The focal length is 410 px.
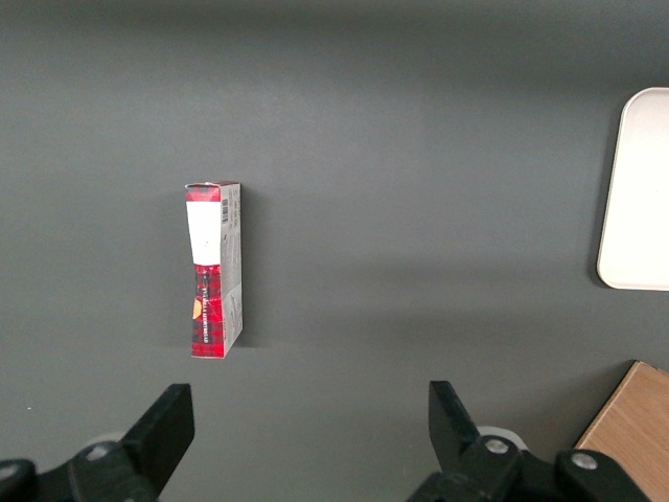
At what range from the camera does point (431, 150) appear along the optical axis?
52.2 centimetres

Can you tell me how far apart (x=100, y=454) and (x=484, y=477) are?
8.8 centimetres

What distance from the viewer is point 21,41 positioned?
49.2 cm

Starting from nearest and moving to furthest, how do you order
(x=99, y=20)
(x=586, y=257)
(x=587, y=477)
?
1. (x=587, y=477)
2. (x=99, y=20)
3. (x=586, y=257)

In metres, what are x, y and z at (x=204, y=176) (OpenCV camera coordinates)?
(-0.174, -0.105, 0.528)

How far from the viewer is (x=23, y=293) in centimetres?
55.2

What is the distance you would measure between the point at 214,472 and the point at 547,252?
0.580m

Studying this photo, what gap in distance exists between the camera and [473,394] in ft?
1.957

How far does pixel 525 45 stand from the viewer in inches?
19.57

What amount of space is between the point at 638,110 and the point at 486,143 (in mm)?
195

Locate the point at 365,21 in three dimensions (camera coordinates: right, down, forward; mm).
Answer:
(34, -286, 491)

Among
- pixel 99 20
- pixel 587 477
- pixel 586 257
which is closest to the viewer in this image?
pixel 587 477

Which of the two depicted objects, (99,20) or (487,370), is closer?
(99,20)

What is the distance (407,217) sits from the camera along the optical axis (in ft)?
1.768

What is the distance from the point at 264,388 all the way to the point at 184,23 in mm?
490

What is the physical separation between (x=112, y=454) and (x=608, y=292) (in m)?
0.636

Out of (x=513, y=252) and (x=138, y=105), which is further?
(x=513, y=252)

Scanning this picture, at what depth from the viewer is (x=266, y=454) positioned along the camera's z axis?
1.983ft

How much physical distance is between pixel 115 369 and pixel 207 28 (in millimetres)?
475

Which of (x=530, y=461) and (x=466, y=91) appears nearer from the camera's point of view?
(x=530, y=461)

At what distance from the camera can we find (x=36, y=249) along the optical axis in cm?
54.1

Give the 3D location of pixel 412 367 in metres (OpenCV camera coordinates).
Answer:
(0.107, 0.159, 0.580)

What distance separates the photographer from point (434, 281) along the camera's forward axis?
1.825 ft
